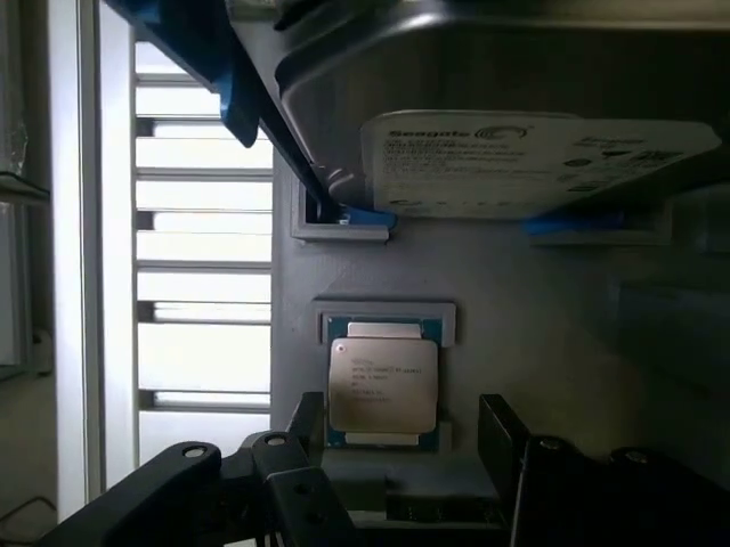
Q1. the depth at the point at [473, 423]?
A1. Somewhere near 188mm.

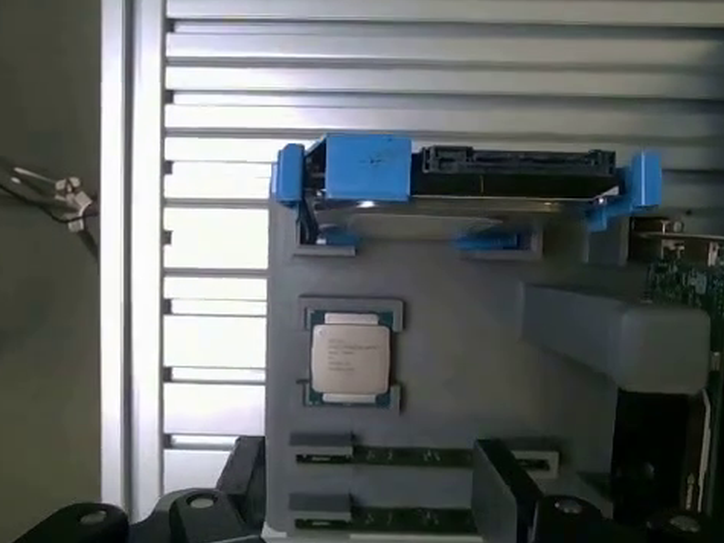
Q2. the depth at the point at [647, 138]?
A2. Somewhere near 351mm.

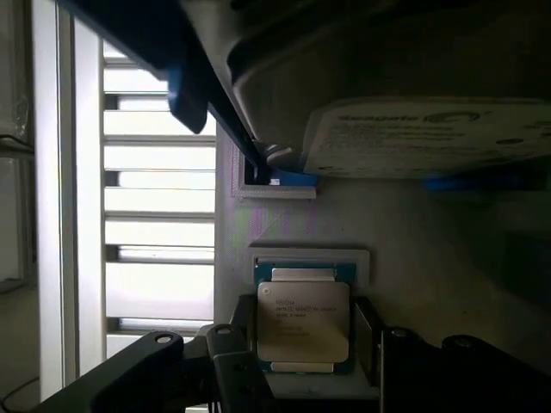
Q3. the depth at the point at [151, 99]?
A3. Somewhere near 178mm.

